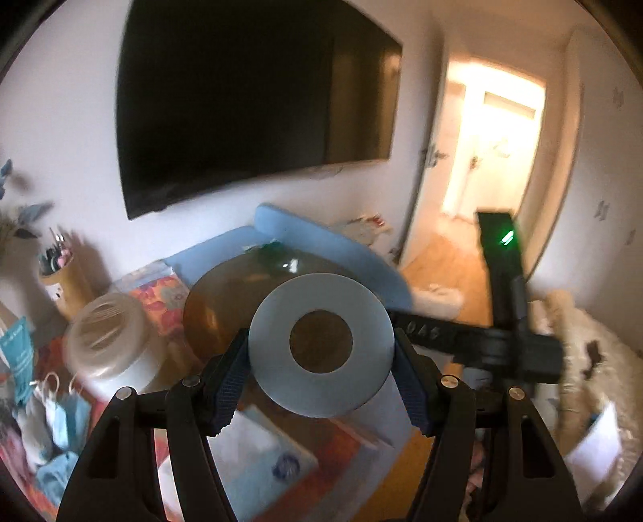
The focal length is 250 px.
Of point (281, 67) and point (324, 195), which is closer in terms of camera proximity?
point (281, 67)

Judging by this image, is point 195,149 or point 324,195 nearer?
point 195,149

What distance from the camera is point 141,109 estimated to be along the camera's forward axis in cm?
24.3

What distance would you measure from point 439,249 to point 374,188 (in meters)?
1.608

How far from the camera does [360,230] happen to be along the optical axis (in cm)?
107.7

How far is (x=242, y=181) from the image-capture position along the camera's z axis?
0.478 m

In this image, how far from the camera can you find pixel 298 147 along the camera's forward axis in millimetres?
551

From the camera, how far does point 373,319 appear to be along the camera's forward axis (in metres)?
0.105

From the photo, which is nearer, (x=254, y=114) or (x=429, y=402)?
(x=429, y=402)

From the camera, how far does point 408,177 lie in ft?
4.858

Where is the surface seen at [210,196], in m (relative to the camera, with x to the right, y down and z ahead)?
(-0.257, -0.169, 0.529)

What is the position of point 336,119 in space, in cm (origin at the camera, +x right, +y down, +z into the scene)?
(5.0, -41.6, 60.0)

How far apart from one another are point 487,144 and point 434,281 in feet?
7.971

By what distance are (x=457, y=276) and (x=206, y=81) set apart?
2314mm

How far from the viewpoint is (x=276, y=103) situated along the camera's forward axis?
1.427ft

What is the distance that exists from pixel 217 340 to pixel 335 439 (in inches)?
7.41

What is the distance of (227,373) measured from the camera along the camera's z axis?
0.079m
